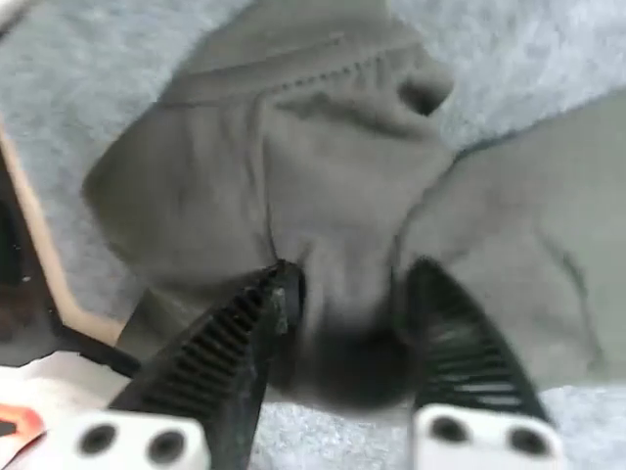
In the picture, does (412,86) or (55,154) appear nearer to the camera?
(412,86)

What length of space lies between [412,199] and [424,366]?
0.180 feet

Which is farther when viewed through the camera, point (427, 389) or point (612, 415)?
point (612, 415)

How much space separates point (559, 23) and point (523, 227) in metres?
0.055

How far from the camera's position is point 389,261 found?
0.132 metres

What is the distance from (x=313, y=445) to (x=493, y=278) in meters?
0.128

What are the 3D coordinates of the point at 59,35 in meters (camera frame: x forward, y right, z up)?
(0.123, -0.069, 0.053)

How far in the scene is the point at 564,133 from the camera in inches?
4.90

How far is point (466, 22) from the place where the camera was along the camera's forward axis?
11.4 centimetres

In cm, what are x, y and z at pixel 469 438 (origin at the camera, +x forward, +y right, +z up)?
(7.1, 2.6, -3.4)

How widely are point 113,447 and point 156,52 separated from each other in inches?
3.92

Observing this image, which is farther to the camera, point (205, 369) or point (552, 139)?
point (552, 139)

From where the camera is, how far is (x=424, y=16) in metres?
0.114

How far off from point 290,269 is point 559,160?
3.26 inches

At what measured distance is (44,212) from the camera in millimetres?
154

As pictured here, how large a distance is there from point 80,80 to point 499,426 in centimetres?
13.5

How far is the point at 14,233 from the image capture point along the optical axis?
0.524 ft

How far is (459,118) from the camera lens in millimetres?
126

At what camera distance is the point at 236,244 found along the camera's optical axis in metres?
0.139

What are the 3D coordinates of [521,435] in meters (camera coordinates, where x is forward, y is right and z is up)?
(0.071, 0.034, -0.033)

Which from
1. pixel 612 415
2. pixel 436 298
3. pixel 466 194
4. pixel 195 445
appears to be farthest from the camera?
pixel 612 415

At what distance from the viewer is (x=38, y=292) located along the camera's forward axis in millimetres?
173

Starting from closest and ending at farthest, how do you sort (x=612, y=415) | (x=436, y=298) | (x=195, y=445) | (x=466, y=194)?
(x=195, y=445), (x=436, y=298), (x=466, y=194), (x=612, y=415)
